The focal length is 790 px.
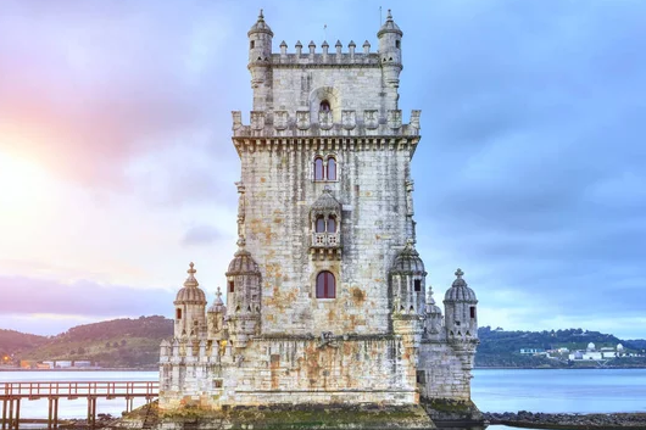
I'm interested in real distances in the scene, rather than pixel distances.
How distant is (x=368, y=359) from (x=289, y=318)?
5.17 metres

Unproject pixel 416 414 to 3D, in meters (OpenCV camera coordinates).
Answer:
(5.29, 11.34, 44.48)

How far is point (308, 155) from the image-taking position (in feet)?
156

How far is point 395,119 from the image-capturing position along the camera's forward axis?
156ft

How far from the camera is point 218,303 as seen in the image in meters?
66.2

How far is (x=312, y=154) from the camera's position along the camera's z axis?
156 ft

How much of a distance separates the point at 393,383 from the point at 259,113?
17786 mm

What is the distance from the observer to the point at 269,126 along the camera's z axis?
4762 cm

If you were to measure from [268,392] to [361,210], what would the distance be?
471 inches

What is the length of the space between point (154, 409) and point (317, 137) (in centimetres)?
1879

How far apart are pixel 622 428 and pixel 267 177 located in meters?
30.8

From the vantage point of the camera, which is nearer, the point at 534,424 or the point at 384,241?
the point at 384,241

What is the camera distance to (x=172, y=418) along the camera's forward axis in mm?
44371

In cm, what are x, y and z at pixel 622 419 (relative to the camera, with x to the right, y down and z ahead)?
(2287, 1565, 5981)

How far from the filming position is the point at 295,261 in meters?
46.4

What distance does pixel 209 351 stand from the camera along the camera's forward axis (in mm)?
45484

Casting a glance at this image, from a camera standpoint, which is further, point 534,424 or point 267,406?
point 534,424

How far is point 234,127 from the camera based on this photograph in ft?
155

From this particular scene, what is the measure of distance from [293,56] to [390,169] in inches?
375

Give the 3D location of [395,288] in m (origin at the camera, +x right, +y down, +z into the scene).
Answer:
(4.22, 4.25, 45.62)
